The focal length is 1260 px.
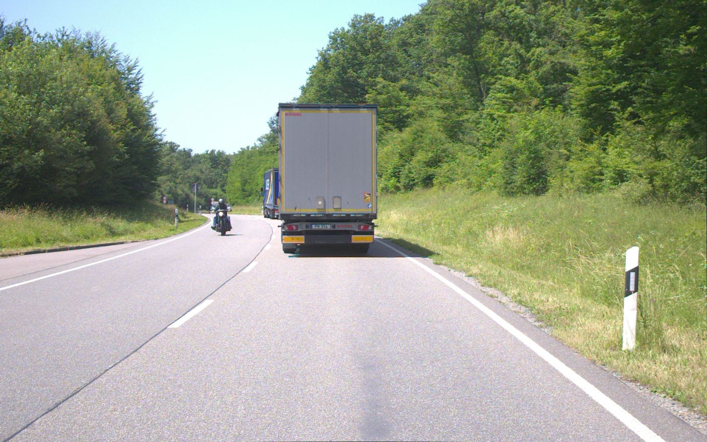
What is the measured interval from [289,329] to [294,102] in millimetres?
17442

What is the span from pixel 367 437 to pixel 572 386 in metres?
2.81

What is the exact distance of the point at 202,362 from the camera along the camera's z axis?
11.7 m

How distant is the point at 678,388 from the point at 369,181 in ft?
72.3

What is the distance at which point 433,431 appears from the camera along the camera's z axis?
27.5 feet

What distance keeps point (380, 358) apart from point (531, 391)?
2.31 m

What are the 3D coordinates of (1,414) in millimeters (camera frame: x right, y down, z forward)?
(-2506, 1409, 9041)

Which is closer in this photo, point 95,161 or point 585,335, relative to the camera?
point 585,335

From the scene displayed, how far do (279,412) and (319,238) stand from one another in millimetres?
22928

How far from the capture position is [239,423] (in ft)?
28.4

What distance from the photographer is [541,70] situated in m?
78.8

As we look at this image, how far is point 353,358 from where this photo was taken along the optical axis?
12108 mm

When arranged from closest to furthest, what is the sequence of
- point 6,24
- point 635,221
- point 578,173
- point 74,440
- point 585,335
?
point 74,440, point 585,335, point 635,221, point 578,173, point 6,24

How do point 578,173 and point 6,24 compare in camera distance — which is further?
point 6,24

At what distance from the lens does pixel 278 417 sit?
886cm

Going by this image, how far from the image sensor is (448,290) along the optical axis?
21124 millimetres

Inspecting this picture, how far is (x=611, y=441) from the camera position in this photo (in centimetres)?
811

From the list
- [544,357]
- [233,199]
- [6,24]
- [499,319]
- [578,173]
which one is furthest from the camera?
[6,24]

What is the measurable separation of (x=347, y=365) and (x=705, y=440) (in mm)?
4170

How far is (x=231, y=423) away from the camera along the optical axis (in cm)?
866

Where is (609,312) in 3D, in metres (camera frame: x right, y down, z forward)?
(3.55, 1.32, 17.34)

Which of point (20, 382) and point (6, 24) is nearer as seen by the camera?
point (20, 382)

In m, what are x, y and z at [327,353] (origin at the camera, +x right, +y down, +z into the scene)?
(-0.23, 1.35, 12.55)
